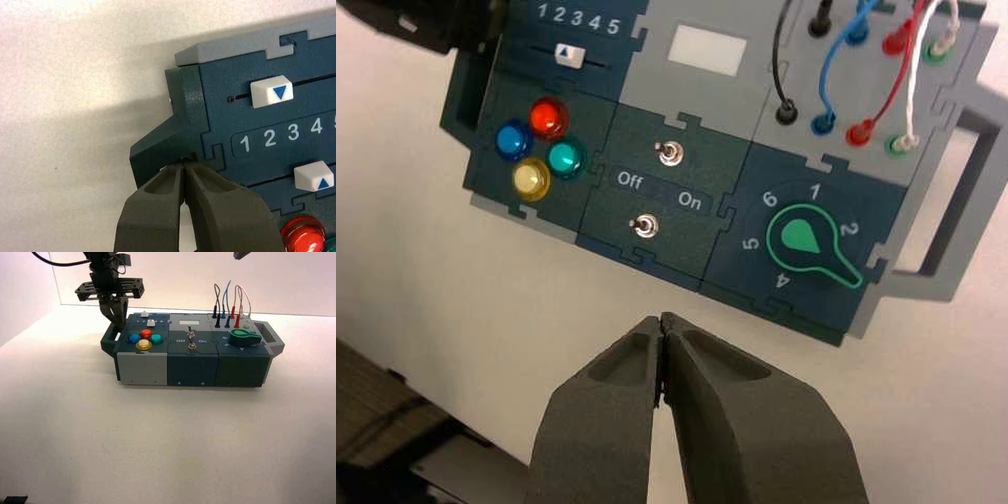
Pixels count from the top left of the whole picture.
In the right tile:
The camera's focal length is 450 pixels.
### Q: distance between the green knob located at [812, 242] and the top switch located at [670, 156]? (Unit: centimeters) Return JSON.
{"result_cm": 11.3}

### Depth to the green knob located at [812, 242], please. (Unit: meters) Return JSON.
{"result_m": 0.282}

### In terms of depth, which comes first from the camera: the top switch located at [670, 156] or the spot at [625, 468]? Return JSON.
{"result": "spot at [625, 468]"}

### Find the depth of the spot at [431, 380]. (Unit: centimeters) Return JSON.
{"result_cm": 47.0}

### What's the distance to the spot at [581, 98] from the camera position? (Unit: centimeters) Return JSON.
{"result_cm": 33.2}

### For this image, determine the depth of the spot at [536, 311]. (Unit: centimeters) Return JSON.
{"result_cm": 42.4}

